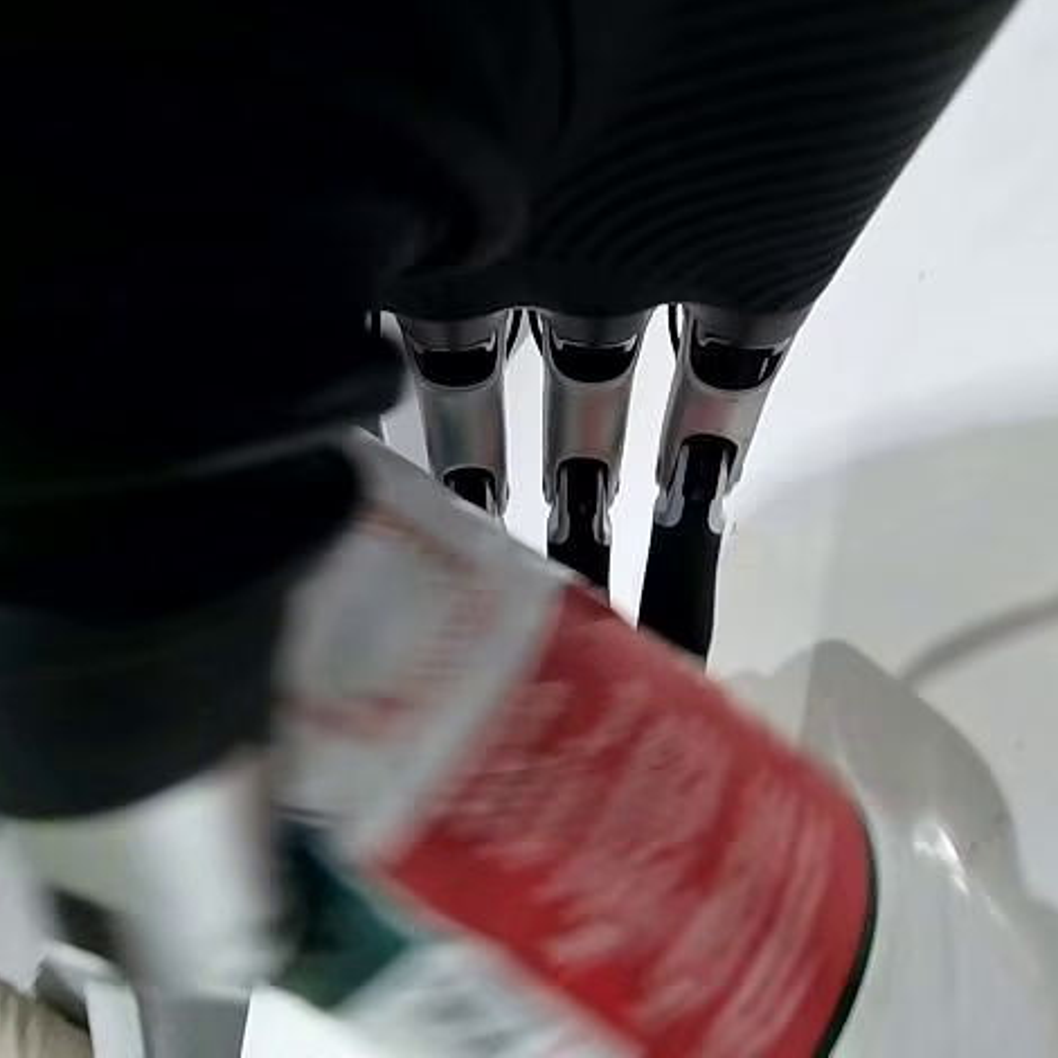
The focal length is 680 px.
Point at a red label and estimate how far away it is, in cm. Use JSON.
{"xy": [626, 834], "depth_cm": 6.4}
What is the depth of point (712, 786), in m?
0.070
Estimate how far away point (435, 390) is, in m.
0.126
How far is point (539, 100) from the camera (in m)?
0.044
